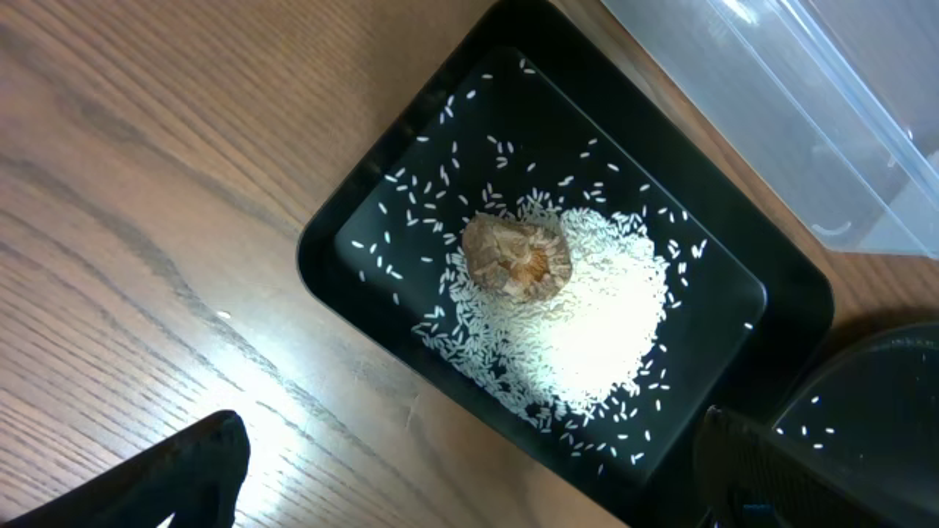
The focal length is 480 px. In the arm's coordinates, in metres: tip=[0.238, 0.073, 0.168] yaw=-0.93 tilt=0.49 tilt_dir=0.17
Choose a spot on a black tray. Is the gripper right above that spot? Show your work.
Black tray: pixel (555, 100)
Where the gripper would land: (395, 317)
Error right in the picture ≈ 0.093 m
Error up in the picture ≈ 0.128 m
Picture right, in the arm's axes = (cos(yaw), sin(yaw)) = (cos(-0.93), sin(-0.93)) = (0.598, -0.802)
Picture up, in the arm's axes = (-sin(yaw), cos(yaw)) = (0.802, 0.598)
Move = error right · picture right + error up · picture up = 0.093 · (0.598, -0.802) + 0.128 · (0.802, 0.598) = (0.158, 0.002) m
New position = tip + move = (0.238, 0.073) + (0.158, 0.002) = (0.396, 0.075) m
Length of the move = √(0.158² + 0.002²) = 0.158 m
Lined up (within 0.02 m)? 0.158 ≥ 0.02, so no
